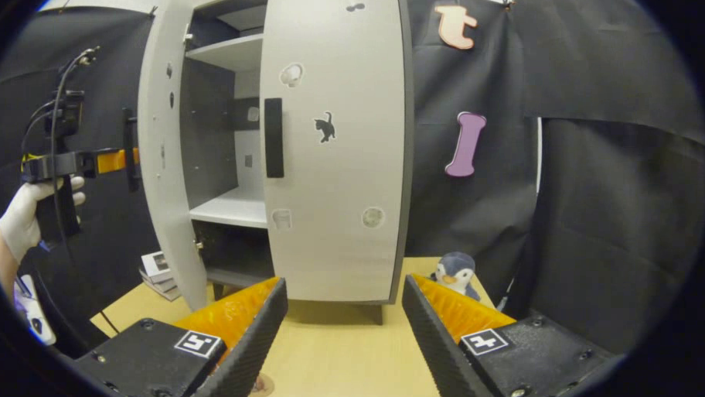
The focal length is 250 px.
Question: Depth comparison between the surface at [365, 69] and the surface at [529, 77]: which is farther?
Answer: surface at [529, 77]

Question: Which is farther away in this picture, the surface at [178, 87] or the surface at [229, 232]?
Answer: surface at [229, 232]

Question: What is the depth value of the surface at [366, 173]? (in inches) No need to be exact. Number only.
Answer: 17

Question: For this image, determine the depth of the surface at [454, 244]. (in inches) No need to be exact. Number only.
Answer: 43

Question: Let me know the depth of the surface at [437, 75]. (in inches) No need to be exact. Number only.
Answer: 33

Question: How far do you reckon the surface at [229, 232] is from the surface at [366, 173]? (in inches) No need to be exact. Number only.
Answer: 20

